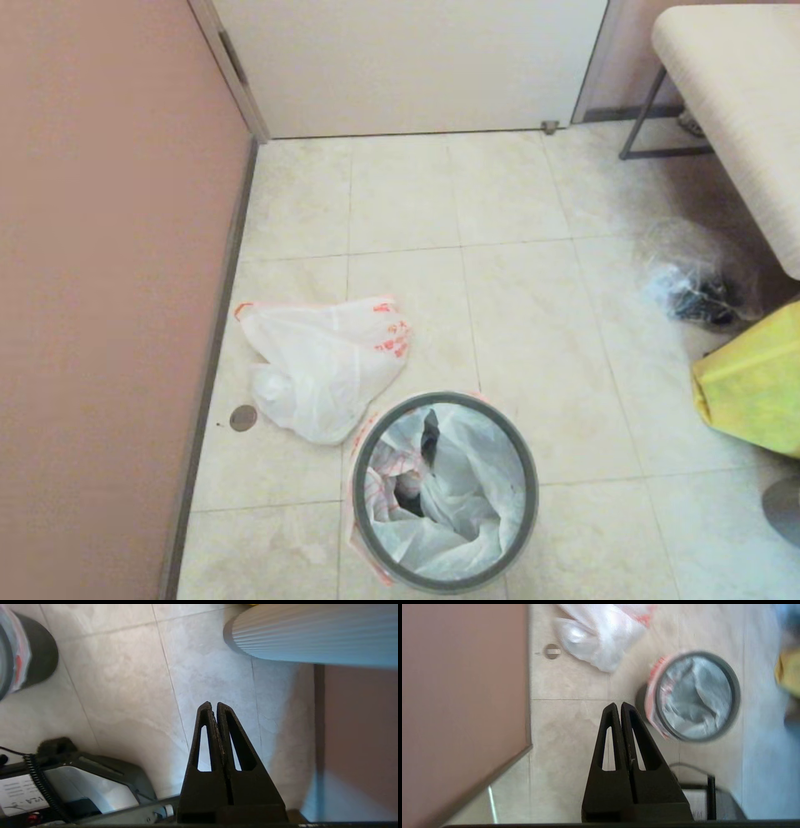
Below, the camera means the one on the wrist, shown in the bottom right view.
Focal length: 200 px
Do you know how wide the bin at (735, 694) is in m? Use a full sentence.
The width of the bin at (735, 694) is 0.270 metres.

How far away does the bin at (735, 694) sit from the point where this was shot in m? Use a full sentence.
Looking through the camera, the bin at (735, 694) is about 0.561 metres away.

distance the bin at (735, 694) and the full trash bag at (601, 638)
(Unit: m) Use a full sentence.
Between the bin at (735, 694) and the full trash bag at (601, 638), the distance is 0.433 metres.

